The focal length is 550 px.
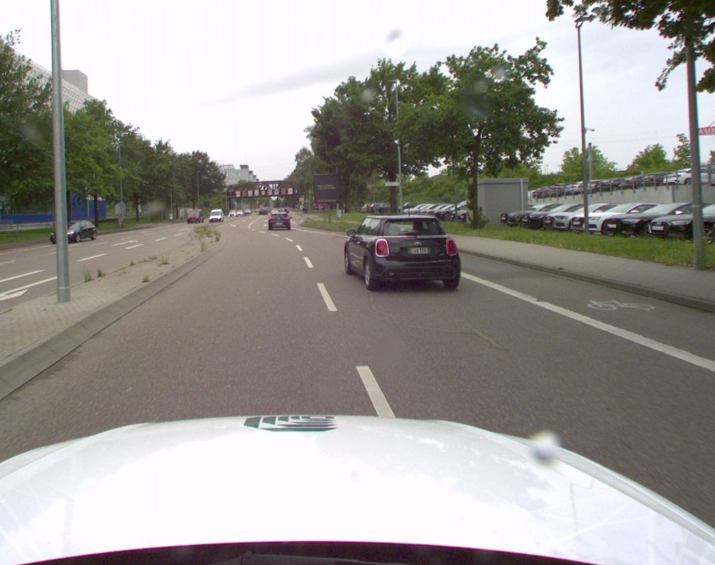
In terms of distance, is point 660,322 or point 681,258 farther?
point 681,258

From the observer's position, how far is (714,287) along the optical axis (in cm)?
972

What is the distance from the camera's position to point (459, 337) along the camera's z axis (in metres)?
6.75

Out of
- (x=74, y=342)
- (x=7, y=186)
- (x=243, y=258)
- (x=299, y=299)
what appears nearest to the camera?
(x=74, y=342)

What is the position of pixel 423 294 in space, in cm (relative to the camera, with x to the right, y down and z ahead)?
(105, 17, 981)

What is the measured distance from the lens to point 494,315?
8096mm

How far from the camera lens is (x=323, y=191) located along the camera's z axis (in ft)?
167

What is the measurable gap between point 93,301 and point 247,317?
2.40m

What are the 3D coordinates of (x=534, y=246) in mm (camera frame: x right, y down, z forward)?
(5353, -1210, 18229)

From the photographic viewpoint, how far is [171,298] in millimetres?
9158

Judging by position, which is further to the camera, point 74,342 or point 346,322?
point 346,322

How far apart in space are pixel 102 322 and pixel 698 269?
11.0 metres

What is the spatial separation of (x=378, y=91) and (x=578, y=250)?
33.6m

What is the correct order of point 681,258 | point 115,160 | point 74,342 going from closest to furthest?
point 74,342 < point 681,258 < point 115,160

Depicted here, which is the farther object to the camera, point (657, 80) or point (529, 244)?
point (529, 244)

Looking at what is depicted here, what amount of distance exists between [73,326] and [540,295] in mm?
7206

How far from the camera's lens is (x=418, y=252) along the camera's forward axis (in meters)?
9.65

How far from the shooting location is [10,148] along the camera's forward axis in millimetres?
37125

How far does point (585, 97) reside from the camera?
2200cm

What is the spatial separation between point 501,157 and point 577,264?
44.6 ft

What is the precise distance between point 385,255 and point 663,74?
8780mm

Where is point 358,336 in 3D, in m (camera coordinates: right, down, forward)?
(-0.04, 0.60, 6.66)

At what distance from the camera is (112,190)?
56.7 m
